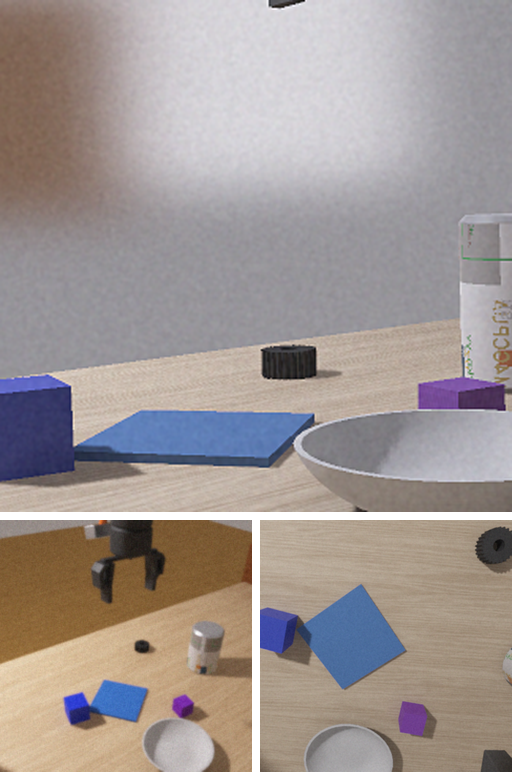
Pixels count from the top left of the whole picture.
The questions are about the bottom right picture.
What lateral offset do the fingertips have to make up to be aligned with the cube at [272, 630] (centimetres)? No need to be exact.
Answer:
11 cm left
How much more forward travel do the fingers need to be level with the cube at [272, 630] (centimetres)? No need to be exact.
Answer:
About 20 cm
